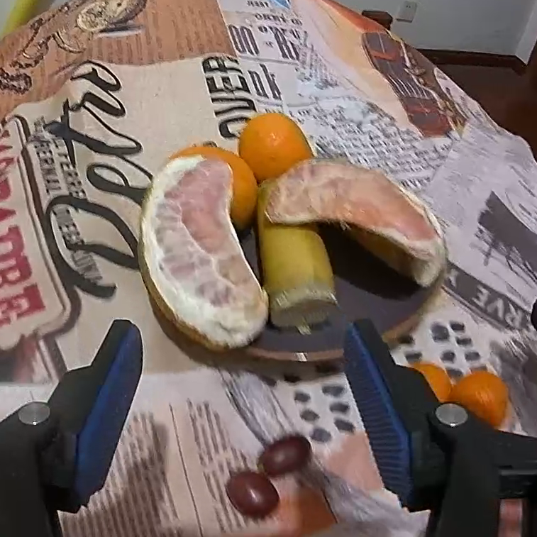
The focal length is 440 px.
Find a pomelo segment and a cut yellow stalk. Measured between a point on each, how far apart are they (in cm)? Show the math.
Pomelo segment: at (198, 277), depth ~ 20.6 cm
Cut yellow stalk: at (293, 252), depth ~ 23.0 cm
Difference across the image ~ 4.9 cm
Depth difference = 23.0 - 20.6 = 2.4 cm
Straight-line distance = sqrt(difference across the image**2 + depth difference**2) = sqrt(4.9**2 + 2.4**2) = 5.5 cm
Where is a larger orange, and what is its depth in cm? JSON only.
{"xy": [273, 143], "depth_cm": 29.5}
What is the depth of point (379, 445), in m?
0.082
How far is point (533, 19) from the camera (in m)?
1.737
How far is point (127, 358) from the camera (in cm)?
10.4
